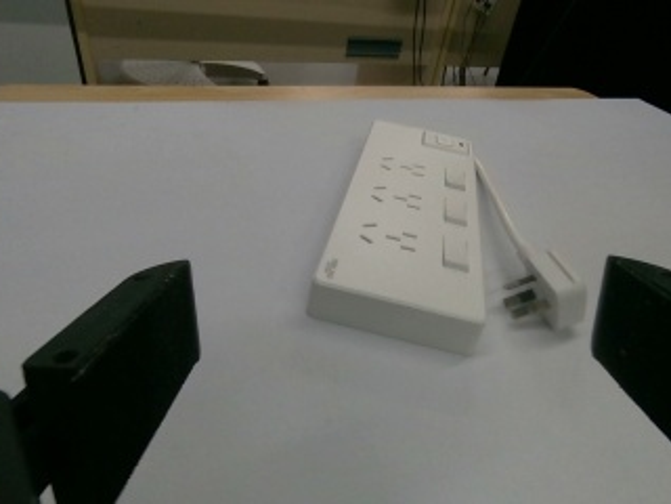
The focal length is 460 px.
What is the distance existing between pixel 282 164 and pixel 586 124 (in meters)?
0.392

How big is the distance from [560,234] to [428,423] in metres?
0.205

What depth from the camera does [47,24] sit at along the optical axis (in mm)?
1211

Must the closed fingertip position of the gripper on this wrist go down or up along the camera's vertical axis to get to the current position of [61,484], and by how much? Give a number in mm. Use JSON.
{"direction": "down", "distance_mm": 24}

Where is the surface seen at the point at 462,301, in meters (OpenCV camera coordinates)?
(0.063, 0.024, 0.223)

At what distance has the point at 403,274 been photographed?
0.233 metres

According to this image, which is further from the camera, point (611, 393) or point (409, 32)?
point (409, 32)

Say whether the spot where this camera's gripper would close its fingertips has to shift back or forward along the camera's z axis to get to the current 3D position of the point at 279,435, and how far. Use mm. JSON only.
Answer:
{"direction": "forward", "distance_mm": 70}

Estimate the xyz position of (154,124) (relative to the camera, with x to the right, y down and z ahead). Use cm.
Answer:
(-15.0, -10.5, 37.8)

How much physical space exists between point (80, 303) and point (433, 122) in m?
0.366

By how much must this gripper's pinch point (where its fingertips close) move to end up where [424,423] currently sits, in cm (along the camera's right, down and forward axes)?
(2.6, 6.6, 8.2)

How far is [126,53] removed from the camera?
4.392 ft

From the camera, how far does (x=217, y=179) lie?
32.7 cm

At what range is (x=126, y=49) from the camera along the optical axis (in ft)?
4.366

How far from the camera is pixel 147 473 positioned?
0.544 ft

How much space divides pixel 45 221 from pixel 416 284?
0.709ft

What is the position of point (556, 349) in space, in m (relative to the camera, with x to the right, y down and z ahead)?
(0.118, 0.052, 0.239)

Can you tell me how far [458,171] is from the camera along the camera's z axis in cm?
32.8

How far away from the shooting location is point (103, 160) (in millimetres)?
327

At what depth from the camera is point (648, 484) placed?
186 mm

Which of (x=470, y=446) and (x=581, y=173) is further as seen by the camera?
(x=581, y=173)

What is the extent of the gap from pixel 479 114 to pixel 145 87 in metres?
0.363

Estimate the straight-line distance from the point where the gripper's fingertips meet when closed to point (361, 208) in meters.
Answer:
0.166

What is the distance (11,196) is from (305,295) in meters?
0.194

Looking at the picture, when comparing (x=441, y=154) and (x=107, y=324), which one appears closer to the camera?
(x=107, y=324)

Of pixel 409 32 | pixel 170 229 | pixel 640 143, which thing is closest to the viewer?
pixel 170 229

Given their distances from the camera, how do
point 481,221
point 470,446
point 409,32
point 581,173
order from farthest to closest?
point 409,32 > point 581,173 > point 481,221 > point 470,446
